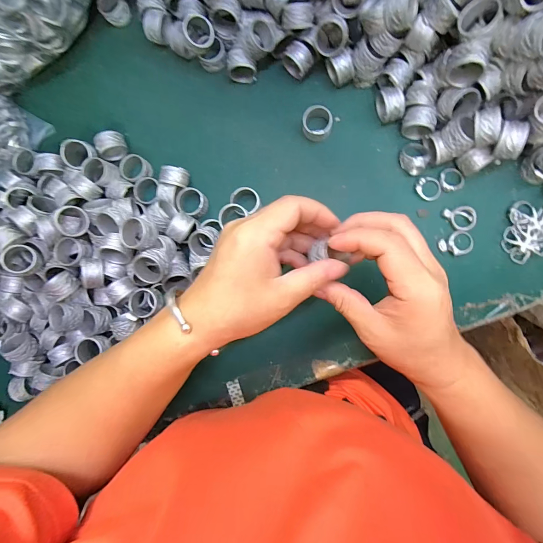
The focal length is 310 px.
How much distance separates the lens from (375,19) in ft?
0.830

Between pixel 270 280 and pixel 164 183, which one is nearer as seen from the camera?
pixel 270 280

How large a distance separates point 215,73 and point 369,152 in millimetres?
179

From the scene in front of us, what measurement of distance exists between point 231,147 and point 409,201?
187 millimetres

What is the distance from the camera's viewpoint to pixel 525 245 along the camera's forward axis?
28.0 cm

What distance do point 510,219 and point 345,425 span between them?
23.6 cm

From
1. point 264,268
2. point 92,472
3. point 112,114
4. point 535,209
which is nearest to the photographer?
point 264,268

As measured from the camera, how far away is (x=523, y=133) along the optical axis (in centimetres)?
24.2

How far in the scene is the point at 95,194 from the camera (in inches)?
12.00

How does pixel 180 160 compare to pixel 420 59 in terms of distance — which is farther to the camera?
pixel 180 160

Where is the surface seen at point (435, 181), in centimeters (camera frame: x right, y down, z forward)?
(15.4, -8.5, 29.6)

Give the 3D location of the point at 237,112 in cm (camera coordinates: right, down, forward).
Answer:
(-3.5, -16.5, 32.8)

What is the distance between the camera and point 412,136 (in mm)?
297

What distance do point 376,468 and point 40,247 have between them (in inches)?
13.30

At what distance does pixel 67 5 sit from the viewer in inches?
11.30

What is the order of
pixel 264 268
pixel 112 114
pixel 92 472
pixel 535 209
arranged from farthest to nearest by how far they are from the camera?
pixel 112 114 > pixel 535 209 > pixel 92 472 > pixel 264 268

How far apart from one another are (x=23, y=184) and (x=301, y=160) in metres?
0.282

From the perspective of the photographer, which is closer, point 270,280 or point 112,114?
point 270,280

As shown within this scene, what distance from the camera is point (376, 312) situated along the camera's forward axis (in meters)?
0.215

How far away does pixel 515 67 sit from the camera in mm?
242

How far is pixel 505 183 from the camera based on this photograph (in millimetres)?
290

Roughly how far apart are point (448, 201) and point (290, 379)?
228mm

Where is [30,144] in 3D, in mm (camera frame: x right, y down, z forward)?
(-263, -139, 344)
